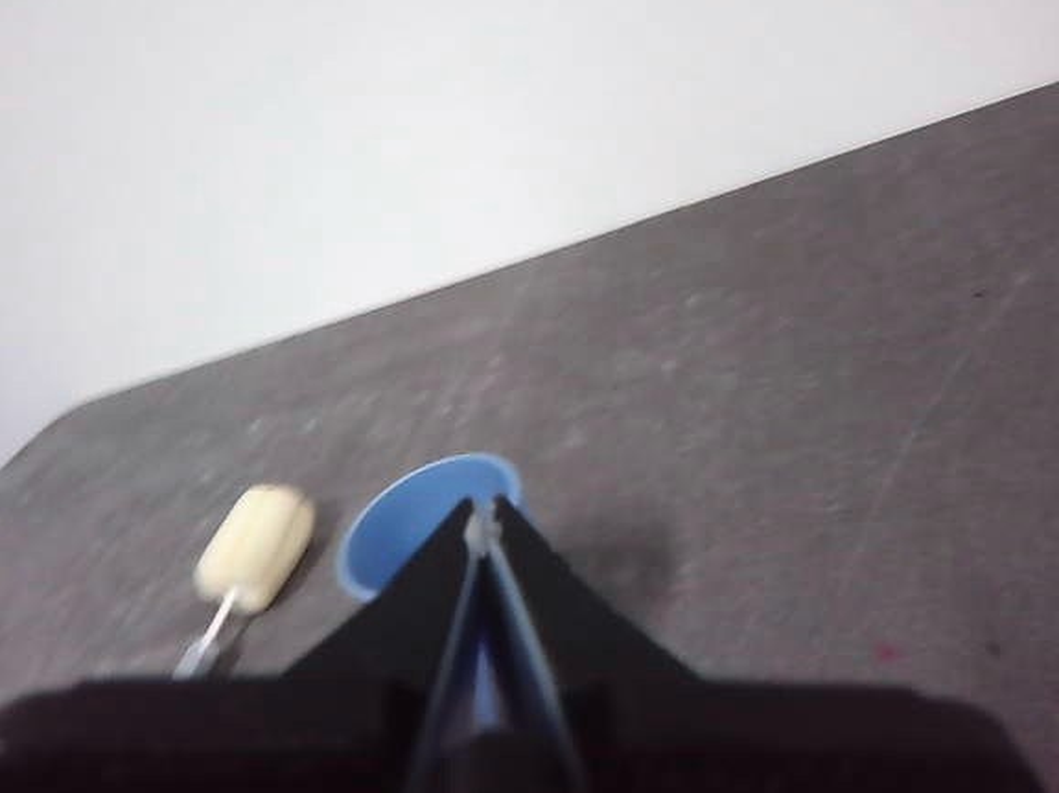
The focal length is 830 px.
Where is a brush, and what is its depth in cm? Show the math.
Position in the image: (255, 551)
Edge pixels: (201, 560), (268, 605)
Apparent size = √((268 − 201)² + (605 − 560)²) = 81 px
Actual size ≈ 5.0 cm
Distance from the camera = focal length × actual size ÷ apparent size = 830 × 5.0 ÷ 81 = 51.2 cm
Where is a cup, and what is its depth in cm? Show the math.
Position in the image: (415, 519)
Edge pixels: (335, 567), (510, 465)
Apparent size = √((510 − 335)² + (567 − 465)²) = 203 px
Actual size ≈ 8.5 cm
Distance from the camera = focal length × actual size ÷ apparent size = 830 × 8.5 ÷ 203 = 34.8 cm
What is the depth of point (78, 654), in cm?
57.3
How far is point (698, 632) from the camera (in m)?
0.369
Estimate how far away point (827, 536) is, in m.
0.381
